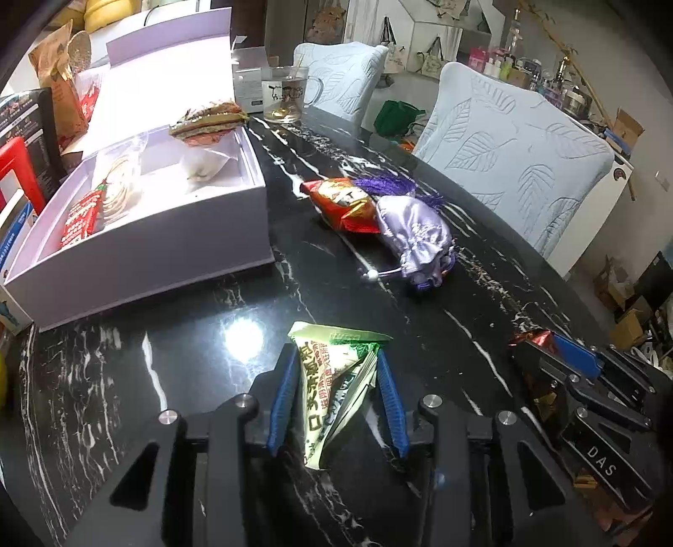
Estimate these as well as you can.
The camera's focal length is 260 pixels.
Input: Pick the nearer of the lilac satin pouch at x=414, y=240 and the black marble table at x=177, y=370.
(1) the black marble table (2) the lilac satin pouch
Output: 1
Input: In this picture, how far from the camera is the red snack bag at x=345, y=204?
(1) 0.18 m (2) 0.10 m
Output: 1
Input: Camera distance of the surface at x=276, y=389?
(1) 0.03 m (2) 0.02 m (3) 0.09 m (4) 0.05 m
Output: 3
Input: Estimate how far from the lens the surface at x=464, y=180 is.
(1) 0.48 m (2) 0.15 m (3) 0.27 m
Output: 1
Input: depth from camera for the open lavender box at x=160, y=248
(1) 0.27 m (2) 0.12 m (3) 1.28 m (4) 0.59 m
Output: 2
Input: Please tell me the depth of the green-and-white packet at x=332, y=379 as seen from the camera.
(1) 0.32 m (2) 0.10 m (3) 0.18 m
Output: 2
